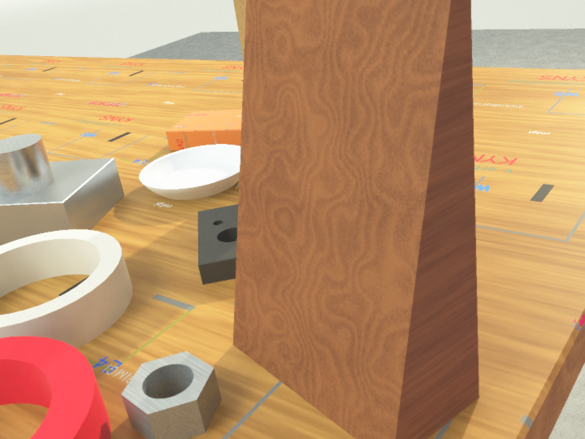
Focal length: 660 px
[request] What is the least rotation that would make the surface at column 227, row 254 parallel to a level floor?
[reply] 1°
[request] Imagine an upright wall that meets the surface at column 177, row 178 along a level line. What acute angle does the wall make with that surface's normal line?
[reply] 0°
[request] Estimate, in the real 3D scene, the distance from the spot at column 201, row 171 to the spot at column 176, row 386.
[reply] 249 millimetres
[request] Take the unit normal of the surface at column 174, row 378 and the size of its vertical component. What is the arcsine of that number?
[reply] 0°
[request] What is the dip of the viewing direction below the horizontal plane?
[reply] 26°
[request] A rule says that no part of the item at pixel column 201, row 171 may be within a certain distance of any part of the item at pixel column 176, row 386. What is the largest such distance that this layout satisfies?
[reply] 188 millimetres
